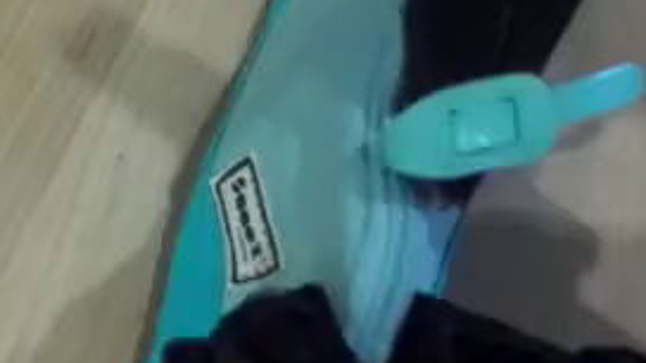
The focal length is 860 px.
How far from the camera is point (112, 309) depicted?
0.829 ft

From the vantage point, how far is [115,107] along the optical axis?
0.29m

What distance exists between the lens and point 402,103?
210 millimetres

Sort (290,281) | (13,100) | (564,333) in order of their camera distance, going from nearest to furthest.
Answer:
(290,281), (13,100), (564,333)

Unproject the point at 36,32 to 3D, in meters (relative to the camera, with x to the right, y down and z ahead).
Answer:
(-0.099, -0.053, 0.294)

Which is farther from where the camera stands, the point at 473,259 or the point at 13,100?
the point at 473,259

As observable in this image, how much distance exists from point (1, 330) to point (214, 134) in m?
0.10

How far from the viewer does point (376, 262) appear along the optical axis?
0.687ft

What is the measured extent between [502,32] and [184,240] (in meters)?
0.11

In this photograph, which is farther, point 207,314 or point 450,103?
point 207,314

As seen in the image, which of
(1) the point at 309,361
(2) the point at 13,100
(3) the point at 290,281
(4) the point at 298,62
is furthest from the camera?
(2) the point at 13,100

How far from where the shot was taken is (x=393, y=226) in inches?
8.32

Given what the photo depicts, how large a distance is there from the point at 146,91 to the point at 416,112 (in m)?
0.13

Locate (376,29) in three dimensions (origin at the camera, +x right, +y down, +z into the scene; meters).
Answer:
(0.013, -0.039, 0.237)

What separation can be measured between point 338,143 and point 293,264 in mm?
33

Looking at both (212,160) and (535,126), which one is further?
(212,160)

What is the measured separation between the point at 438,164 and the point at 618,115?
204 mm

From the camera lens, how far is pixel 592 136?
0.37 meters

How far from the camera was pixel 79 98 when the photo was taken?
287mm

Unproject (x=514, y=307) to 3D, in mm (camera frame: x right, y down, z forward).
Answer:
(64, 43, 312)

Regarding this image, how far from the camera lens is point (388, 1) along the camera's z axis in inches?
9.55

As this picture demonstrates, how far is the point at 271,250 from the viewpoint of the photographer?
22.4 cm

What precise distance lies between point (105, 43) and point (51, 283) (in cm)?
9.7
